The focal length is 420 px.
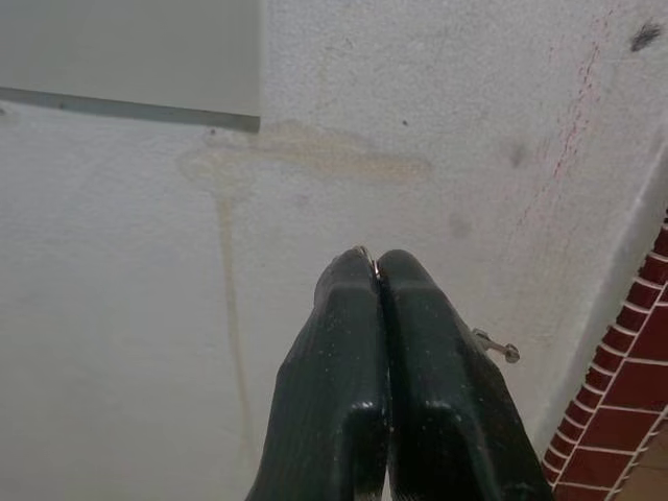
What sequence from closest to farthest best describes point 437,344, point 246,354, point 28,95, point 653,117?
point 437,344, point 653,117, point 28,95, point 246,354

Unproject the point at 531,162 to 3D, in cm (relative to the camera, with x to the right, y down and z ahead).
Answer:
(13.1, -5.6, 27.4)

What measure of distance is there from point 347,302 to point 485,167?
0.240 meters

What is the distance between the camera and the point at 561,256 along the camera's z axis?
11.87 inches

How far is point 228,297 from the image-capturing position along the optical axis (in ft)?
1.183

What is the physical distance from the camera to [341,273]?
0.080 meters

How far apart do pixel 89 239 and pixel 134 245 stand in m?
0.040

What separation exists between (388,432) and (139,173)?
312 millimetres

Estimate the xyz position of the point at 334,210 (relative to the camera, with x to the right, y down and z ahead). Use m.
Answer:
(0.002, -0.027, 0.310)

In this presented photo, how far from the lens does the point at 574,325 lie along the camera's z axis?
0.326m

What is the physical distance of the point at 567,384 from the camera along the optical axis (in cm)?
35.1

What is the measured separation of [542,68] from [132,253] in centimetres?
33.1

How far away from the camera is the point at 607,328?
0.320 m

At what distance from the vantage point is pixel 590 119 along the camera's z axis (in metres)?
0.257

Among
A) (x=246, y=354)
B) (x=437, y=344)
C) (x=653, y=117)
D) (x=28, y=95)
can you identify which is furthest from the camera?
(x=246, y=354)

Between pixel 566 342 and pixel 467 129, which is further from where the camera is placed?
pixel 566 342

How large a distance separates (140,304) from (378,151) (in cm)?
25.2

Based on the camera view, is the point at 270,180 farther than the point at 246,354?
No

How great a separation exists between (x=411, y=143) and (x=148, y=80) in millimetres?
182

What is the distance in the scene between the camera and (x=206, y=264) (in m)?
0.348

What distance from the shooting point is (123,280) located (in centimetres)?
36.8

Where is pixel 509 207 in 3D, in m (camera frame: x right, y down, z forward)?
(0.123, -0.028, 0.290)

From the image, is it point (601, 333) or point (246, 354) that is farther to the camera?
point (246, 354)
